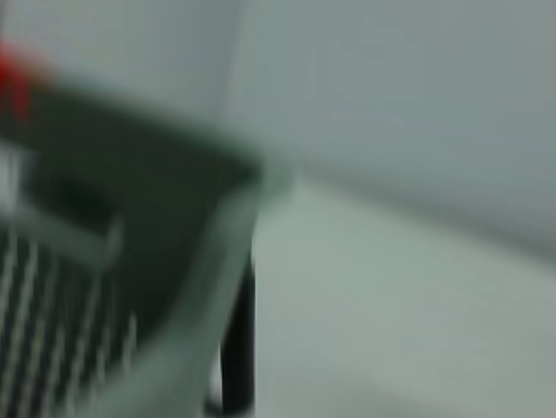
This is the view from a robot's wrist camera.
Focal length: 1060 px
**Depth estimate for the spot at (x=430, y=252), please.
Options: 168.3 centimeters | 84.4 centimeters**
84.4 centimeters

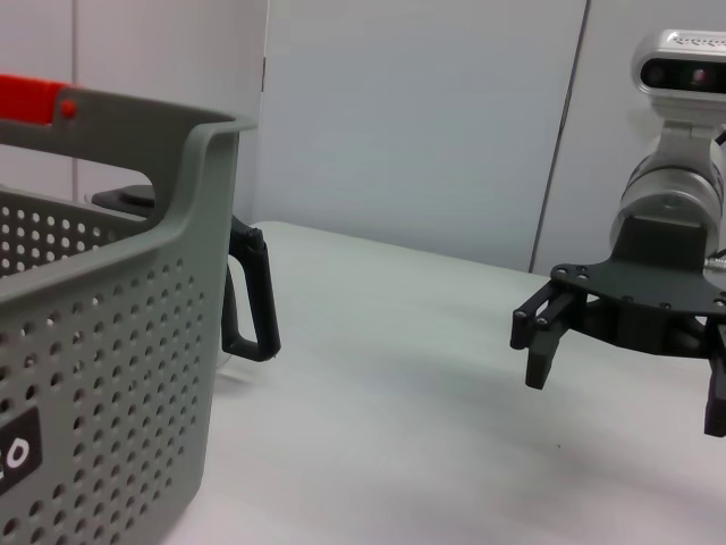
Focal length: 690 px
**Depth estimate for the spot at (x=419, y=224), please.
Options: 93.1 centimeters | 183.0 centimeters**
93.1 centimeters

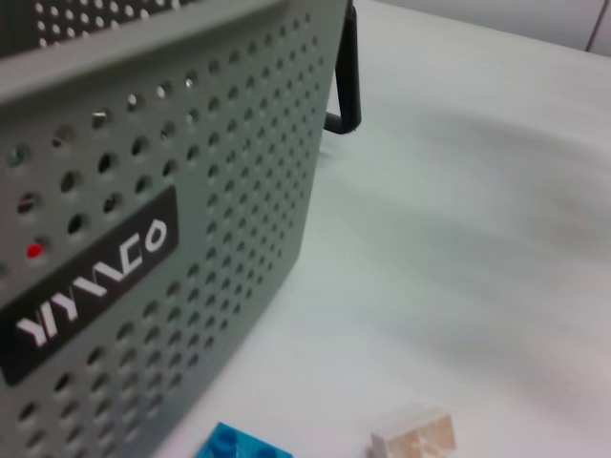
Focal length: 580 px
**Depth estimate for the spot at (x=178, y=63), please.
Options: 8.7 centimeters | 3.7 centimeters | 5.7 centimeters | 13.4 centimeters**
13.4 centimeters

